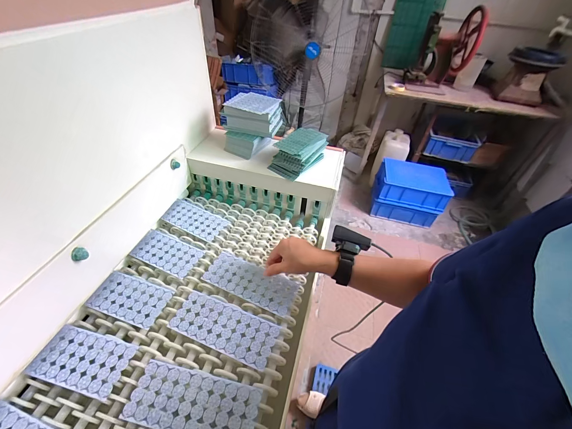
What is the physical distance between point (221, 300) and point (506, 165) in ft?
7.796

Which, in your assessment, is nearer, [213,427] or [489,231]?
[213,427]

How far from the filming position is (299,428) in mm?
1149

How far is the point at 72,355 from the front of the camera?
1.423 feet

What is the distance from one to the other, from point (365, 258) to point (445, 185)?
1731 millimetres

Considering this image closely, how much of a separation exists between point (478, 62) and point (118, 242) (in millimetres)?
2261

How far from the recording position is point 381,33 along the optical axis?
191.2 centimetres

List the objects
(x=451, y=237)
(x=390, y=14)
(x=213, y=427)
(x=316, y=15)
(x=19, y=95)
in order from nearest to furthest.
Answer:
1. (x=213, y=427)
2. (x=19, y=95)
3. (x=316, y=15)
4. (x=390, y=14)
5. (x=451, y=237)

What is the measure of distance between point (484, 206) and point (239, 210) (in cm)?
228.4

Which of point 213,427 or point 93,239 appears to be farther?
point 93,239

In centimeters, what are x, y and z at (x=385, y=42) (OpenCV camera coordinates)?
(74.4, -129.0, 195.4)

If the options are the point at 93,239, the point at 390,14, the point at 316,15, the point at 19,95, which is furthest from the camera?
the point at 390,14

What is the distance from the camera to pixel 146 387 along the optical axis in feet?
1.336

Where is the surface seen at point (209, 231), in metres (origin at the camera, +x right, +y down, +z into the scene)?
(-0.190, 0.042, 0.642)

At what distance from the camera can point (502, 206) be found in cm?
211.2

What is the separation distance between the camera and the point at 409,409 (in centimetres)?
20.3

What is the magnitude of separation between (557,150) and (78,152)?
2430 mm

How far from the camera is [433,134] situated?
2.063 meters

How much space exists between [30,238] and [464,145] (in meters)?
2.403

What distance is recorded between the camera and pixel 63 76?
45.0cm

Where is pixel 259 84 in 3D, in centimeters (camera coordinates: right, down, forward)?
(-26.3, -129.8, 259.8)

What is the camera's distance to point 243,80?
2.583 meters

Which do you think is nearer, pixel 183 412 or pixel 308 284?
pixel 183 412
